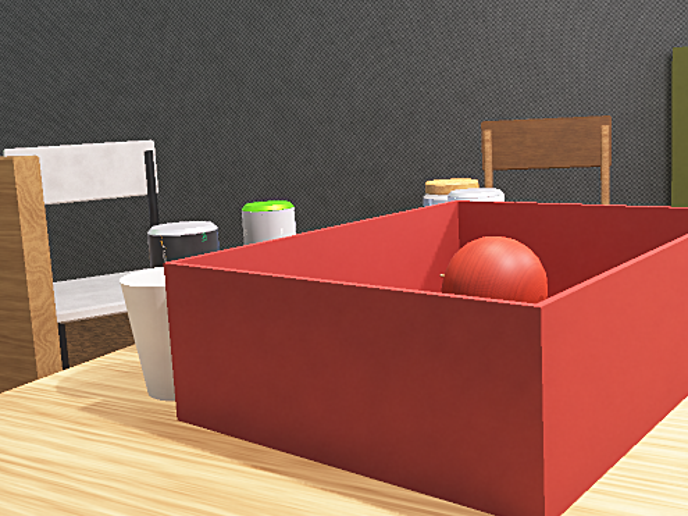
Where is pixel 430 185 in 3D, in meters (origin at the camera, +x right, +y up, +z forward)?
(0.114, 0.095, 1.076)

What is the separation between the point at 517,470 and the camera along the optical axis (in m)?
0.44

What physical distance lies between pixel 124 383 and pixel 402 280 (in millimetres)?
284

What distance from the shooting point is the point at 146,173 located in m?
2.48

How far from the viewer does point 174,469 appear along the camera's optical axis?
536 mm

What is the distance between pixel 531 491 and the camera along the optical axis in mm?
433

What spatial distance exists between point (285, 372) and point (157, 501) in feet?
0.36

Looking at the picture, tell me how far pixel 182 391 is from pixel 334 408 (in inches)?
5.86

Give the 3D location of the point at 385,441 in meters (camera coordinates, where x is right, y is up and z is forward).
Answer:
(0.025, -0.109, 0.492)

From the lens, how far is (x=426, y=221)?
850mm

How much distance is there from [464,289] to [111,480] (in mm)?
271

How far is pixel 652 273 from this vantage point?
533mm

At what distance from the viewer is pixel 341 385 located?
508 mm

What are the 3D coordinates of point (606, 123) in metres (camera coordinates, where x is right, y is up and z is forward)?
(0.855, 0.439, 2.642)

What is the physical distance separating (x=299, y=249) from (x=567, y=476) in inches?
12.88

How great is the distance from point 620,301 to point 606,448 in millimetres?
88

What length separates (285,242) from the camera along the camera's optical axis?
2.268ft

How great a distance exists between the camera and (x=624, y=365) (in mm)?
505
